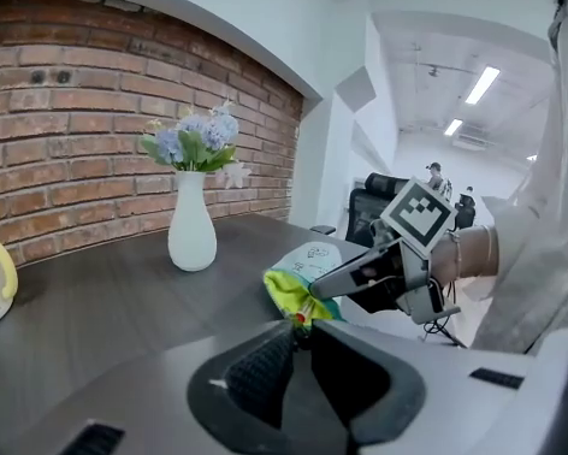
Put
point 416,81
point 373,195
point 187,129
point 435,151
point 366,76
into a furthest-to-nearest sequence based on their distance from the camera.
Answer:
1. point 435,151
2. point 416,81
3. point 373,195
4. point 366,76
5. point 187,129

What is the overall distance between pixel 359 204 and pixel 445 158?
5.124 metres

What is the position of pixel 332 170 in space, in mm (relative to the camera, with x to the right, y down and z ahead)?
(306, -367, 1103)

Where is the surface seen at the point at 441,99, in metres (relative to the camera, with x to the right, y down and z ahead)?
(3.328, -2.860, 2.646)

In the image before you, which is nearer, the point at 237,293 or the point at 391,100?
the point at 237,293

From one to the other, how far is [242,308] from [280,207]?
33.98 inches

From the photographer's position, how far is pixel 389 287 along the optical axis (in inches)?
7.52

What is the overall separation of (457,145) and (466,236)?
20.400 ft

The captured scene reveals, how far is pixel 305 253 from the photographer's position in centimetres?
33.5

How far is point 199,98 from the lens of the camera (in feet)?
1.753

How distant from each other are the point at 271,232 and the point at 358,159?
6.697 feet

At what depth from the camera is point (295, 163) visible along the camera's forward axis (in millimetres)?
1097

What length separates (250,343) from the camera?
0.251 ft

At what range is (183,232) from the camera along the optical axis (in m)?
0.336

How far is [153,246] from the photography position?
1.467 ft

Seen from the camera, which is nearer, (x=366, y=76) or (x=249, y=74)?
(x=249, y=74)

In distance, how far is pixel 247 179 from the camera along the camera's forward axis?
2.719ft

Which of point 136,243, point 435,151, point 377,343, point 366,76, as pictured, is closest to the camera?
point 377,343

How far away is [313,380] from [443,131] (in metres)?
6.440

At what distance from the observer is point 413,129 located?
13.950ft

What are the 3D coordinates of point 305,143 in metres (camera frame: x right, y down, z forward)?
(0.121, -0.505, 1.036)

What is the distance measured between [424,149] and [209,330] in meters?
6.238

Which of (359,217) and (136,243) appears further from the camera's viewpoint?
(359,217)
